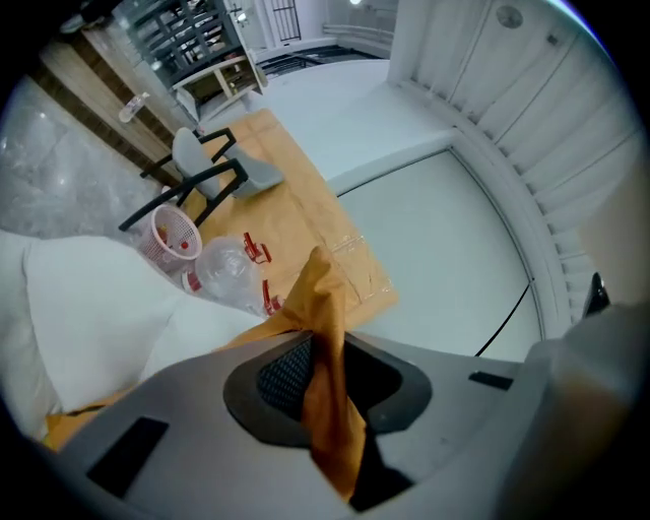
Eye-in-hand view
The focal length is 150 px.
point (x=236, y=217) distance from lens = 35.1 inches.
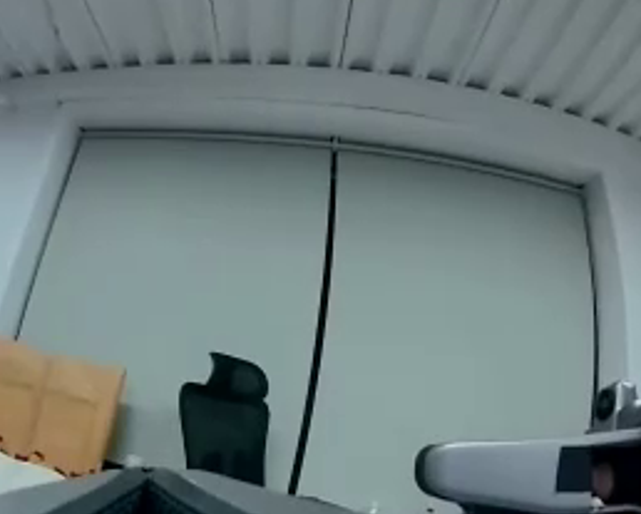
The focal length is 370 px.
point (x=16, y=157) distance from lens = 74.9 inches.
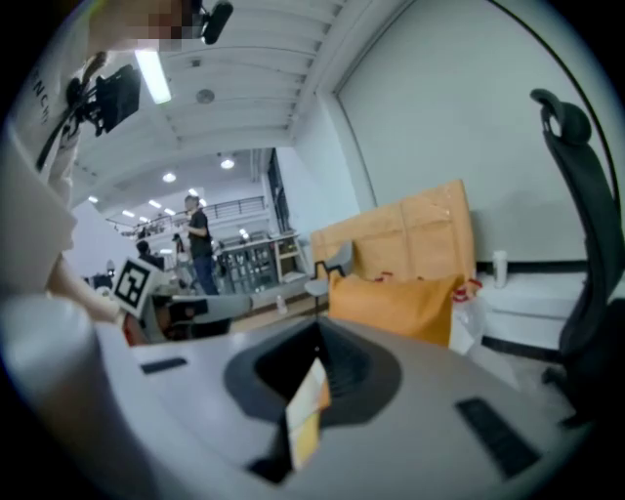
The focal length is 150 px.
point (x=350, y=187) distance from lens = 53.2 inches.
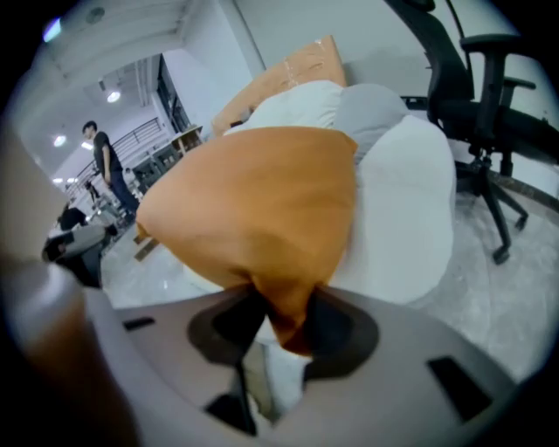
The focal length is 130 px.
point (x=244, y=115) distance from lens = 43.8 inches.
